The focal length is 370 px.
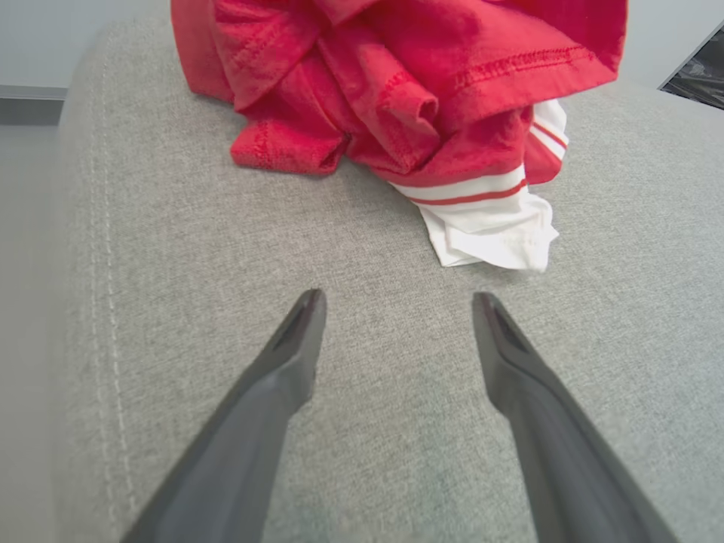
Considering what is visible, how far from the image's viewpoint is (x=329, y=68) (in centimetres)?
14.9

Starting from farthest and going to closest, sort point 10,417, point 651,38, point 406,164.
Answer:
point 651,38, point 10,417, point 406,164

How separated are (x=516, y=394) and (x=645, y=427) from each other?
12.8 cm

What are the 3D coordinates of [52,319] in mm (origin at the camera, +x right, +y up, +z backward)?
(-136, -21, -167)

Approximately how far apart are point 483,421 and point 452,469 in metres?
0.021

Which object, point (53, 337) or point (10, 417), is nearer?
point (53, 337)

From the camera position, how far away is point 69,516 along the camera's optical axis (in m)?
0.130

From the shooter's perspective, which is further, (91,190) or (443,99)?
(91,190)

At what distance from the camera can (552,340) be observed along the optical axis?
0.161 meters

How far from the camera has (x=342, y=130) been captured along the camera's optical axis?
0.164 metres

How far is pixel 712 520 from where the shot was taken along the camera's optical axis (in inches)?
5.55

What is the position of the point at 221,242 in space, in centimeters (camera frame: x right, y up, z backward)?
(-5.8, 1.2, -15.6)

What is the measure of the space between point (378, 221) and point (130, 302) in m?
0.107

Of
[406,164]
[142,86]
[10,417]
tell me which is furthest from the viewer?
[10,417]

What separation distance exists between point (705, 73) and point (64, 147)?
1.266 metres

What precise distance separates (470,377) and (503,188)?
2.97 inches

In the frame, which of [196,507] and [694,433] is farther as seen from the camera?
[694,433]

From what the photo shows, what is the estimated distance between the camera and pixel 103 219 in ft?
0.551

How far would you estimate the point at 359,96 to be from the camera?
0.141 meters

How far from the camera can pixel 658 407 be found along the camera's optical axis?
160mm

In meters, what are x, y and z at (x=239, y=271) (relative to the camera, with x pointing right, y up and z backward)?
(-0.048, 0.000, -0.150)

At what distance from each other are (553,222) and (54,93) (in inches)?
26.42

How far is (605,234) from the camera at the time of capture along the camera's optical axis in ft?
0.708
